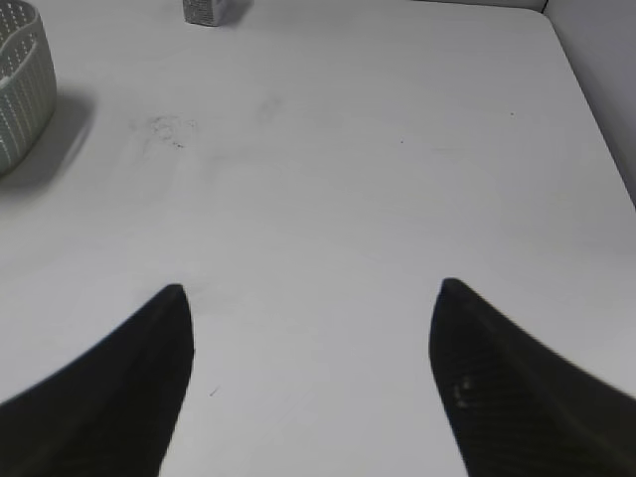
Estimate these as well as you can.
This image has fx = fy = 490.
<question>The basket @ 21,85 — depth?</question>
<answer>380 mm.</answer>
<question>Which is farther from the spot the photo was taken from, the surface at 137,419 or the surface at 303,97?</question>
<answer>The surface at 303,97.</answer>
<question>Is the surface at 592,93 more distant from the camera than 280 mm? Return a boolean.</question>
<answer>True</answer>
